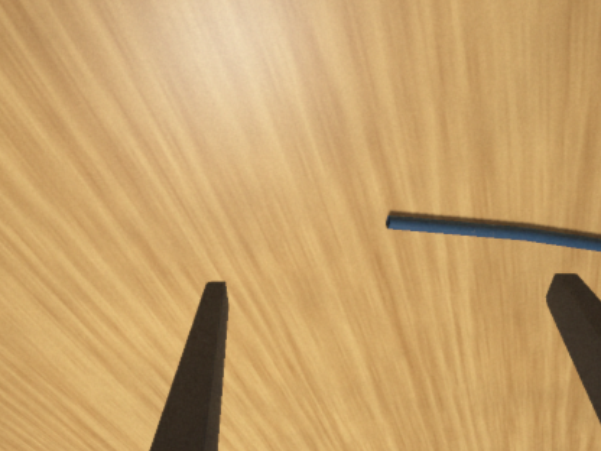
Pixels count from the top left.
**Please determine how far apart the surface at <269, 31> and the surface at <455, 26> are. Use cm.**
6.3 centimetres

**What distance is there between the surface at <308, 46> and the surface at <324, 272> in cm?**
11.4 centimetres

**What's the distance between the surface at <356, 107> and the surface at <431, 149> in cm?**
3.7 centimetres

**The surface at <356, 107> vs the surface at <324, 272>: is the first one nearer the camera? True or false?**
True

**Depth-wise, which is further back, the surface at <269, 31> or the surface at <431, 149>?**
The surface at <431, 149>

